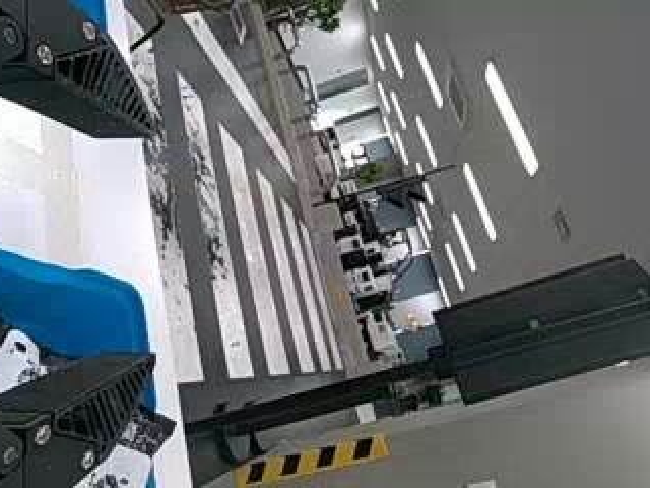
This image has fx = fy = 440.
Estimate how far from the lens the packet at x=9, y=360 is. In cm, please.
29.8 centimetres.

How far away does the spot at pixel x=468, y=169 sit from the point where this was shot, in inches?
267.0 inches.

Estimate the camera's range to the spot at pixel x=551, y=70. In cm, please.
348.8 centimetres.

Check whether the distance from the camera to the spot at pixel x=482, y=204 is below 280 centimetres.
No.

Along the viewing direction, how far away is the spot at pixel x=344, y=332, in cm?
720.5 centimetres.

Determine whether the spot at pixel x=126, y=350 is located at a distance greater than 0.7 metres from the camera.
No.

